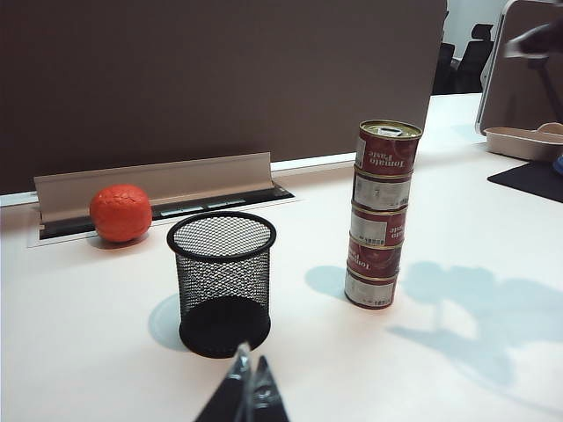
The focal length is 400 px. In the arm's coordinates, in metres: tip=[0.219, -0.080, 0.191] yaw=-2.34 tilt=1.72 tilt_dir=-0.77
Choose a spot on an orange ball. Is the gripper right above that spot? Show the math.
Orange ball: pixel (120, 213)
Spot straight below the gripper: below the image
Gap right in the image ≈ -0.198 m
Gap up in the image ≈ 0.374 m
Image right, in the arm's axes = (cos(yaw), sin(yaw)) = (cos(-2.34), sin(-2.34)) = (-0.696, -0.718)
Image up, in the arm's axes = (-sin(yaw), cos(yaw)) = (0.718, -0.696)
Move = gap right × image right + gap up × image up = -0.198 × (-0.696, -0.718) + 0.374 × (0.718, -0.696) = (0.406, -0.118) m
Target = tip + move = (0.219, -0.080) + (0.406, -0.118) = (0.625, -0.198) m
Distance to move = √(0.406² + (-0.118)²) = 0.423 m
Lined up (within 0.02 m)? 0.423 ≥ 0.02, so no
